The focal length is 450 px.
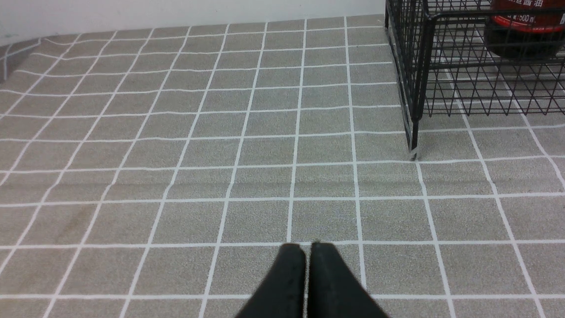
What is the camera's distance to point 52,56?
532mm

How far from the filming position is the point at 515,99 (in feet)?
1.278

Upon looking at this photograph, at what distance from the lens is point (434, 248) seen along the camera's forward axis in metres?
0.279

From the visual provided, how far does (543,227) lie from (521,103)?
14.2 cm

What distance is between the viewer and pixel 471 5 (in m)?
0.525

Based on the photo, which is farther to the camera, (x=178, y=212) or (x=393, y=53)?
(x=393, y=53)

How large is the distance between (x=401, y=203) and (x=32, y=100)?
374 mm

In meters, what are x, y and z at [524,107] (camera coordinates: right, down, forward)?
(0.208, -0.044, 0.380)

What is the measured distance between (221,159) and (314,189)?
0.083 meters

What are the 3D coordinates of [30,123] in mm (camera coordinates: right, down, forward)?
(-233, -33, 426)

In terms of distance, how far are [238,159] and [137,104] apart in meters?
0.138

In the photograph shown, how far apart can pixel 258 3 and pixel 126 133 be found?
24.4 centimetres

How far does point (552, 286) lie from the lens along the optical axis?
0.254m

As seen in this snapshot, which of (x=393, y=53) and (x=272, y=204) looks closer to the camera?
(x=272, y=204)

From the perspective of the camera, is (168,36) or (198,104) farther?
(168,36)

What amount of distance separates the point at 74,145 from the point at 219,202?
0.510 feet

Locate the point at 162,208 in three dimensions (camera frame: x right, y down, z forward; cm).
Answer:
(-8.6, 3.6, 32.4)

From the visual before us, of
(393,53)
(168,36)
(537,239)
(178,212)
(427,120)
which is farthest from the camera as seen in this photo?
(168,36)

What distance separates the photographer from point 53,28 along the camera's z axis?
1.942 feet

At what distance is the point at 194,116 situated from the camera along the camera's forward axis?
41.1 cm

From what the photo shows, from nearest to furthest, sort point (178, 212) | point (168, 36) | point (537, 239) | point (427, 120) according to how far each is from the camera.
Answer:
point (537, 239), point (178, 212), point (427, 120), point (168, 36)

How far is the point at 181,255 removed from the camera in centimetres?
29.0

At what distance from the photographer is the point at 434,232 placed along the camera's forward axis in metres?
0.288
